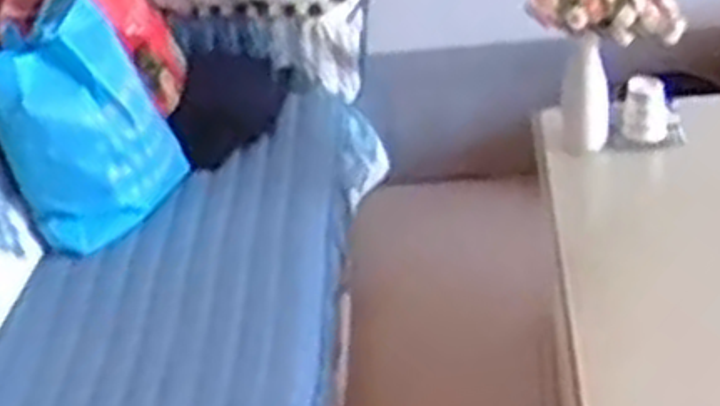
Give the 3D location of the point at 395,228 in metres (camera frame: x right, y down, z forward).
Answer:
(0.056, 0.040, 1.869)

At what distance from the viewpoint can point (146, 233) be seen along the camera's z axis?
1685mm

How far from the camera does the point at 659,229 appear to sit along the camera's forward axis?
1.490m

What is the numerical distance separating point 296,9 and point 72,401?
0.672 m

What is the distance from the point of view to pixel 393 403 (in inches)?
74.14

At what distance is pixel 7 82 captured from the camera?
158.1 centimetres

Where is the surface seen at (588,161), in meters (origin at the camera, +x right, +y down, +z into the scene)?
(0.294, -0.054, 1.499)

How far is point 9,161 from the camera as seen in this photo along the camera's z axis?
165.8 cm

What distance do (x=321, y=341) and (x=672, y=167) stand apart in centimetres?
49.9

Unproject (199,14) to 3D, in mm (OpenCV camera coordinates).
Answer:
(-237, -280, 1796)

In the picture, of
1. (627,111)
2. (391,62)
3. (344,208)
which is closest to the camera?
(627,111)

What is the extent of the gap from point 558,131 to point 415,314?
1.535ft

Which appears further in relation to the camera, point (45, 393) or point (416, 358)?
point (416, 358)

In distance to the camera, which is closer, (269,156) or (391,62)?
(269,156)

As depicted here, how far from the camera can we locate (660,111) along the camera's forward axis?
1.444m

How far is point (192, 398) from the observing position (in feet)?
4.624

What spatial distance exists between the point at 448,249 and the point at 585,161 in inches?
15.78

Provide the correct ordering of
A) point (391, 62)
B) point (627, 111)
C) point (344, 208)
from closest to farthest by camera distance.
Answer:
1. point (627, 111)
2. point (344, 208)
3. point (391, 62)

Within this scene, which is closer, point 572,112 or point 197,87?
point 572,112

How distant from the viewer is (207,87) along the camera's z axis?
1770 millimetres

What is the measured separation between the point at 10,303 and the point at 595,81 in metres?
0.824

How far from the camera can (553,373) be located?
1531 mm

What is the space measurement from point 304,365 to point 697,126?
58.1cm
